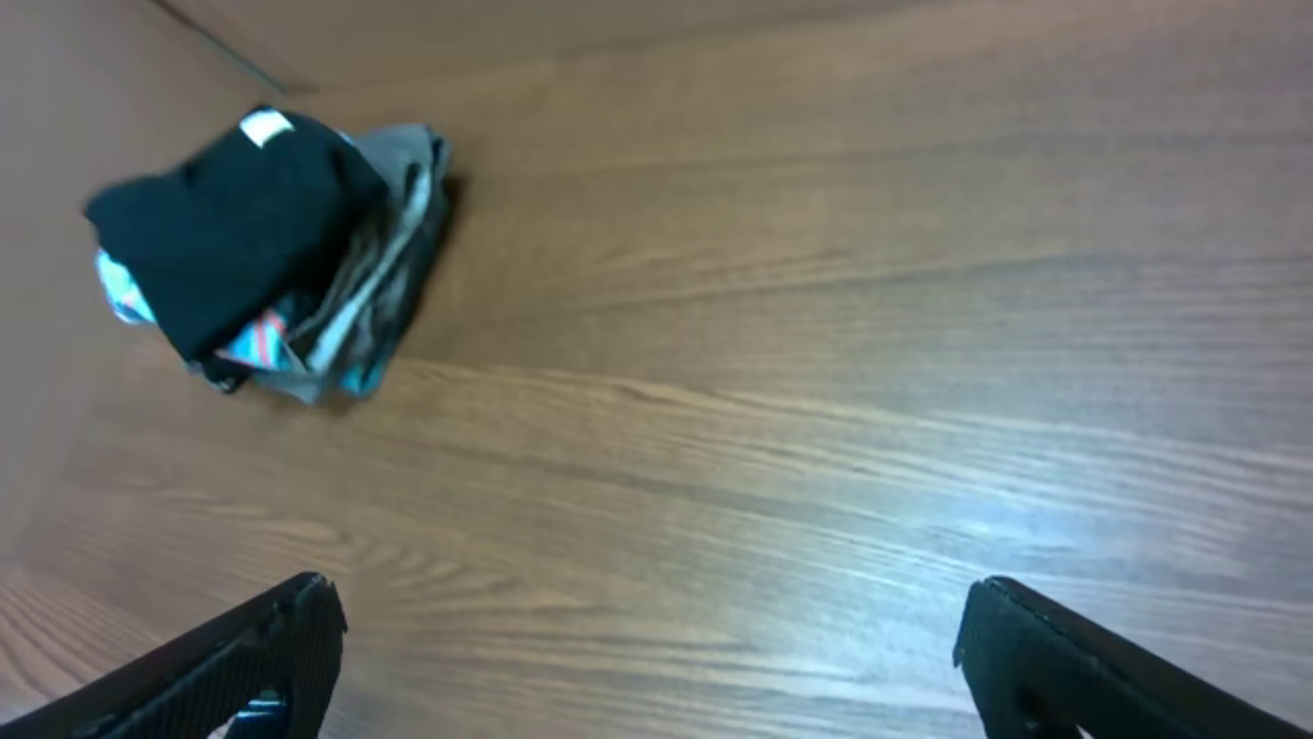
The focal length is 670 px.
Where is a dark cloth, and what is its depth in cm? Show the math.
Location: (226, 232)
Opposite edges: (138, 283), (364, 158)
Size in pixels = sqrt((364 - 138)^2 + (283 - 158)^2) = 258 px
Real size ≈ 21.2 cm
Distance = focal length * real size / size in pixels = 670 * 21.2 / 258 = 55.1 cm
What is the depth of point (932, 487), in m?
0.408
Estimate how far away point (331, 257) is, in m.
0.559
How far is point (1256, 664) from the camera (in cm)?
32.0
